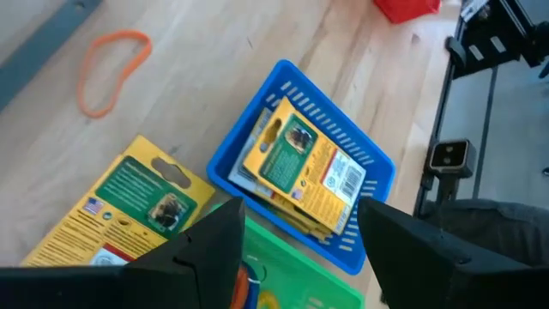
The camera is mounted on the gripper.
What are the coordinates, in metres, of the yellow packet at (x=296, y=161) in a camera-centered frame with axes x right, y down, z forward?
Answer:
(0.017, 0.003, 0.235)
